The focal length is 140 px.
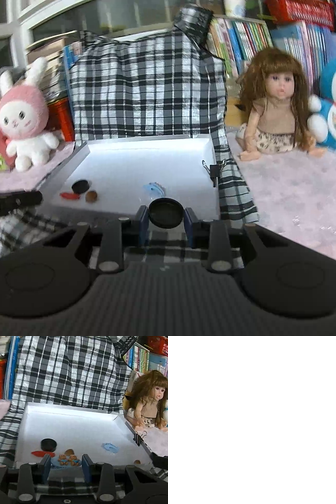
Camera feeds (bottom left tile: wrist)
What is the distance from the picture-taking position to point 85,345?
0.412m

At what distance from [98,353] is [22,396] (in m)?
0.291

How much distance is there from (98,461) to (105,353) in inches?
14.11

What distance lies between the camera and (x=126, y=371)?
1.547 ft

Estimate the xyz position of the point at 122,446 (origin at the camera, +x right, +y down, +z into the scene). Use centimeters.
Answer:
(10.3, 7.0, 35.7)

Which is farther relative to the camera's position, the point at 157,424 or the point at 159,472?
the point at 157,424

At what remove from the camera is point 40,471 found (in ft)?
0.301

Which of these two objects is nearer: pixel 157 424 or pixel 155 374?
pixel 155 374

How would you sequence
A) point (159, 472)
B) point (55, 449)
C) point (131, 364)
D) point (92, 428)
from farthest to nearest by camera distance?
point (131, 364)
point (92, 428)
point (159, 472)
point (55, 449)

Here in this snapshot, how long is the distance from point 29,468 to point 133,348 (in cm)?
62.6

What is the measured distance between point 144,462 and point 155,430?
266 millimetres

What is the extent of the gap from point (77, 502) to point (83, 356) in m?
0.440

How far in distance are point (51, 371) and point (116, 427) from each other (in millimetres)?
268

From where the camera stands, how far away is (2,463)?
0.202 meters

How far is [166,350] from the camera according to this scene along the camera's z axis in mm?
539

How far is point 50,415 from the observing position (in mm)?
392

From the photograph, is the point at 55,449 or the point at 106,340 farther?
the point at 106,340

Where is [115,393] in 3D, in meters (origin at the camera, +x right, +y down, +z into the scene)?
(0.119, -0.099, 0.505)

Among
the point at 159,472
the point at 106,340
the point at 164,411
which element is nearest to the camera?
the point at 159,472

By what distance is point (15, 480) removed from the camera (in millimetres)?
80

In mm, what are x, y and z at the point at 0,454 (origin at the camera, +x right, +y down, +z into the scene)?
(-156, 65, 221)

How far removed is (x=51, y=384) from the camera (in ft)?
1.298

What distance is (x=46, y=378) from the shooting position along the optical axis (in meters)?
0.387
